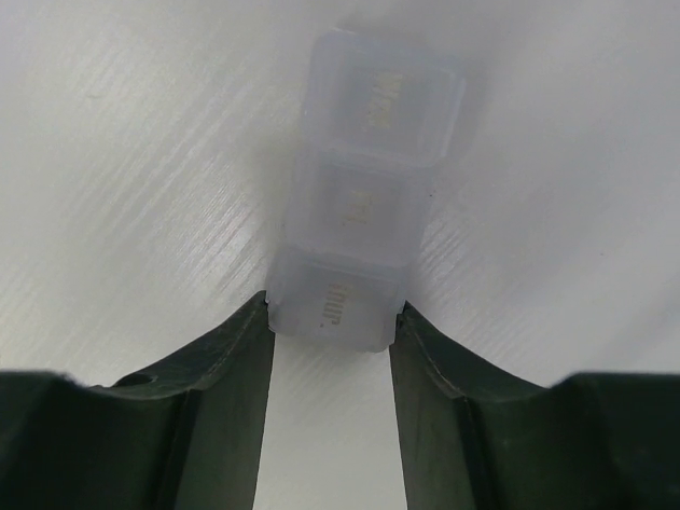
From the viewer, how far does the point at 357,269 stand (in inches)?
5.29

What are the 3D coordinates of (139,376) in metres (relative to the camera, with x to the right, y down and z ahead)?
(-0.037, 0.022, 0.076)

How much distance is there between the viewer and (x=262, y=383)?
0.122 metres

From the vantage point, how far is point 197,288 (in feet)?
0.477

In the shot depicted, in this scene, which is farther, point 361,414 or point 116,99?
point 361,414

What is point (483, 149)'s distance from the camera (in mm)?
130

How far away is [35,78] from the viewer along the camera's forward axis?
124 millimetres

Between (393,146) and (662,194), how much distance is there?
0.292 ft

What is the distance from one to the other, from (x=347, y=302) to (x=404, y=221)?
0.031 m

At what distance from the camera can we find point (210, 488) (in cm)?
7.7

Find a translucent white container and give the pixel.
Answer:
(365, 180)

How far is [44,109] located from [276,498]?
16.8cm

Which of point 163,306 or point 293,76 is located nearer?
point 293,76

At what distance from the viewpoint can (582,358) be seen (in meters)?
0.154

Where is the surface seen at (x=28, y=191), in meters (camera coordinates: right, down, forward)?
(-0.101, -0.021, 0.135)

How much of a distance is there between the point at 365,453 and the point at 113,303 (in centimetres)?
11.2

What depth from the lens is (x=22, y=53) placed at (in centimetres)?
12.2
